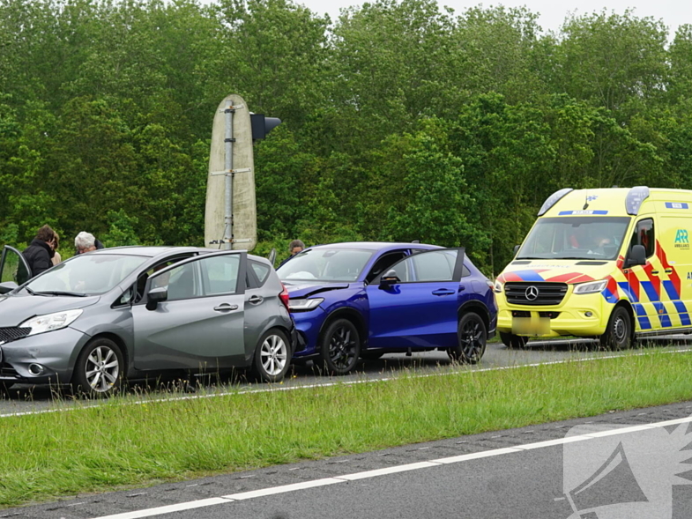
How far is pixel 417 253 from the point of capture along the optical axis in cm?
1708

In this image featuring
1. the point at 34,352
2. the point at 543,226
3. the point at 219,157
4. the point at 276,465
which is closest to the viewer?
the point at 276,465

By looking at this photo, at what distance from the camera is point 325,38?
216 feet

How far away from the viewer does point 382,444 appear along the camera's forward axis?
30.8 feet

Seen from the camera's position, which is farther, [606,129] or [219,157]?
[606,129]

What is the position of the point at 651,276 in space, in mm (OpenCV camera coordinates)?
(5228, 287, 21050)

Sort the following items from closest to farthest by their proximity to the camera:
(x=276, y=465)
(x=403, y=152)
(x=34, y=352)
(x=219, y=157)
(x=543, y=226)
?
(x=276, y=465)
(x=34, y=352)
(x=219, y=157)
(x=543, y=226)
(x=403, y=152)

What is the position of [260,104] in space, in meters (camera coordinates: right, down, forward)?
(-4.39, -7.96, 62.71)

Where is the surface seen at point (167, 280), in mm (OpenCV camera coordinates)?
(-1984, 236, 13576)

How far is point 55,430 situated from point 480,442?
10.8ft

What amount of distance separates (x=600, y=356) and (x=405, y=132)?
44.1 metres

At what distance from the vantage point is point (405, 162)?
192 ft

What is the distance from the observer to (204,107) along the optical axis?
6613 centimetres

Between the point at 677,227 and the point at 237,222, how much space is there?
9.86 m

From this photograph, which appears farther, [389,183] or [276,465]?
[389,183]

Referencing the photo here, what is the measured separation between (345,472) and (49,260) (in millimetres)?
9508

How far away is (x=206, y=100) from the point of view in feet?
212

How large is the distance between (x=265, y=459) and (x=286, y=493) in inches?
45.1

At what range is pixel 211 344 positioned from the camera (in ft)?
45.1

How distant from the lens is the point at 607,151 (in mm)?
67252

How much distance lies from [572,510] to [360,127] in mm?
58197

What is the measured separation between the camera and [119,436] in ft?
29.7

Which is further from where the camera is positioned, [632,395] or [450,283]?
[450,283]
